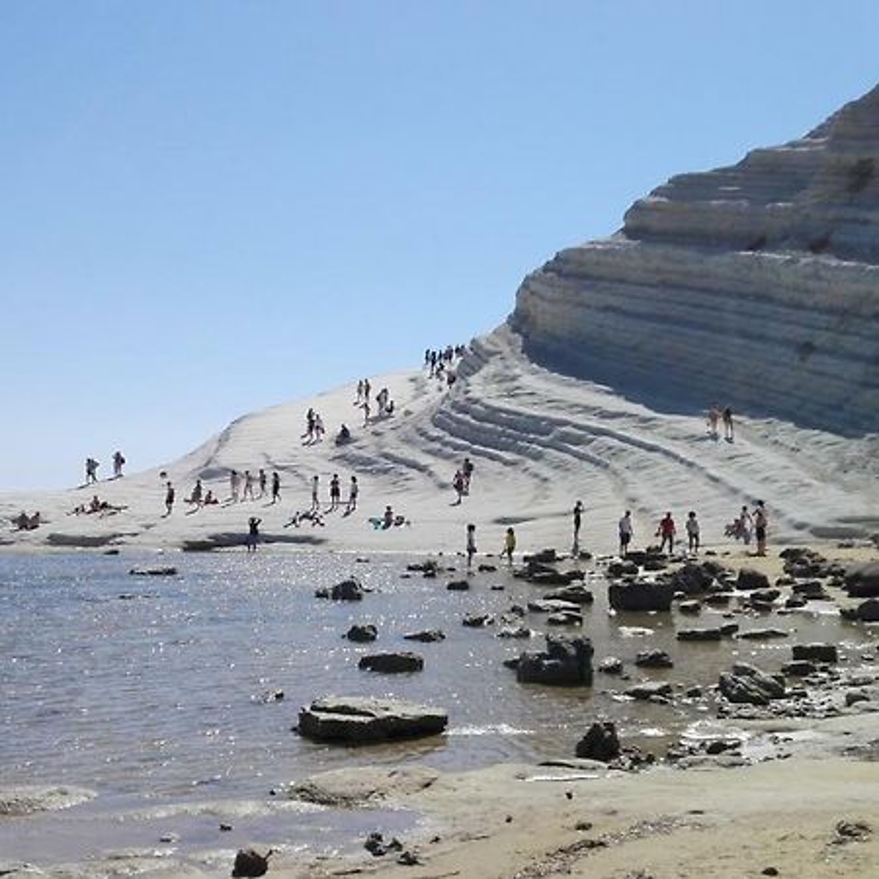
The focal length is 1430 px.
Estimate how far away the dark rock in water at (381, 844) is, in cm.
1115.2
